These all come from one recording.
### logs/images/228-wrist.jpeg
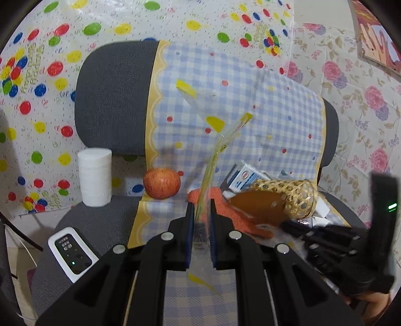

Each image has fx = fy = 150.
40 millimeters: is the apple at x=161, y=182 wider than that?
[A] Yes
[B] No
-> A
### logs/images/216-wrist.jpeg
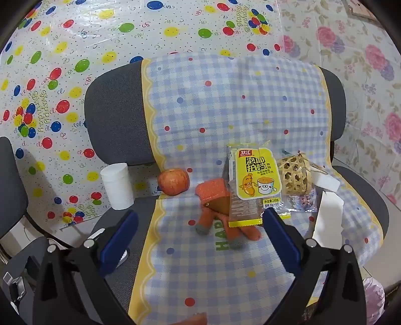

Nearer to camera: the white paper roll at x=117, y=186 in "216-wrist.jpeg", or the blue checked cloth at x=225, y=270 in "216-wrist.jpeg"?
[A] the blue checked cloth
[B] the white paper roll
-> A
